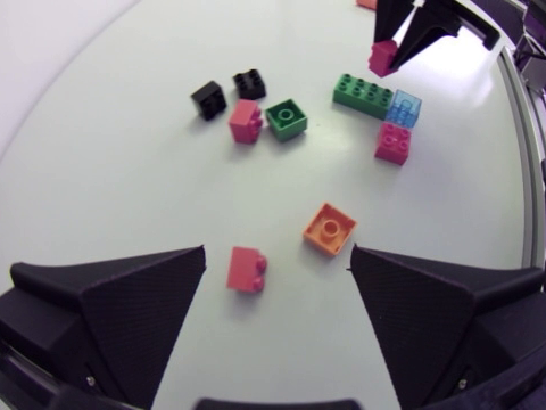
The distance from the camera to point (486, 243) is 193 mm.
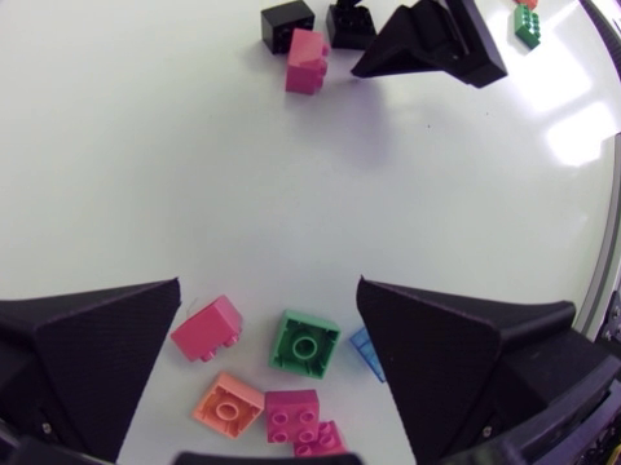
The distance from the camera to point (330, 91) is 183 mm.
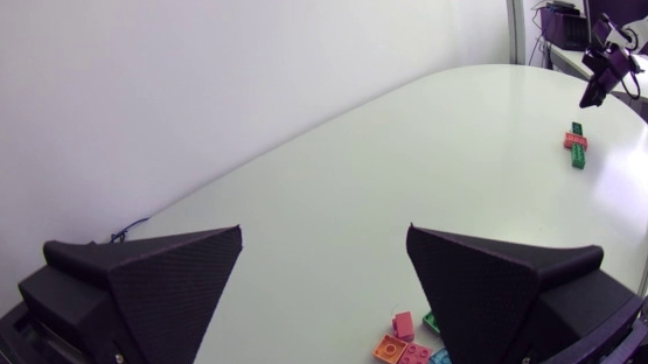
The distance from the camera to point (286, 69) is 654 mm.
